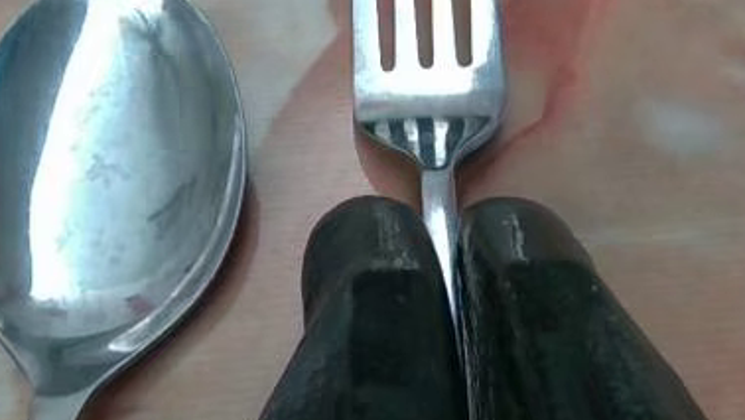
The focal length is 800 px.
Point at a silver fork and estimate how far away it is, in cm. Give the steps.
Position in the image: (436, 111)
Opposite edges: (355, 91), (505, 91)
Span in the image = 505 - 355 = 150 px
True span: about 2.4 cm
Distance from the camera = focal length * true span / span in the image = 800 * 2.4 / 150 = 12.8 cm
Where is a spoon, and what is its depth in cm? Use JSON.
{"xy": [97, 166], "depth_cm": 10.8}
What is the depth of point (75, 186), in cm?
10.7
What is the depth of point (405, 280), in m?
0.088
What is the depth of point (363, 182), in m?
0.118
